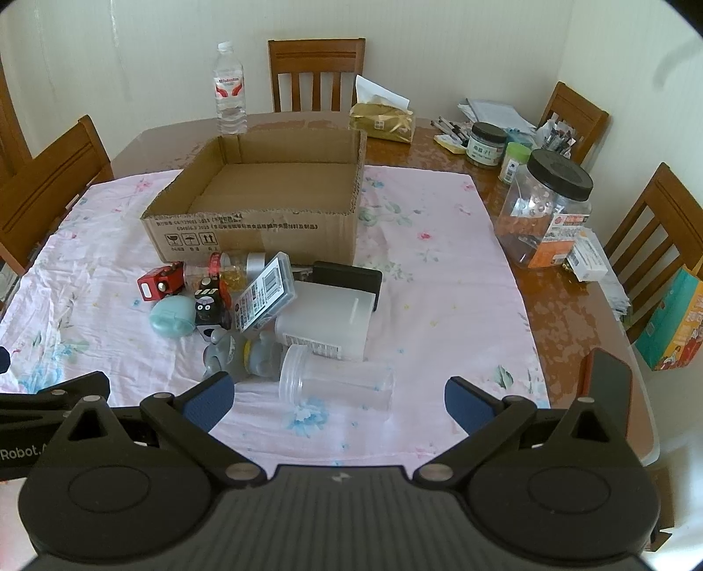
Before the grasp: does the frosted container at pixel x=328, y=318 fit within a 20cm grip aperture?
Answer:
yes
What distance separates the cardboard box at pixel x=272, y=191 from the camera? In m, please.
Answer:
about 0.45m
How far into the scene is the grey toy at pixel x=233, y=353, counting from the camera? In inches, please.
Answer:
about 10in
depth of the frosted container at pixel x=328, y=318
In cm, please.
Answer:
about 29cm
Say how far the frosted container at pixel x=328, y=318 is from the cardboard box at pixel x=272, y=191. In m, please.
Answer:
about 0.26m
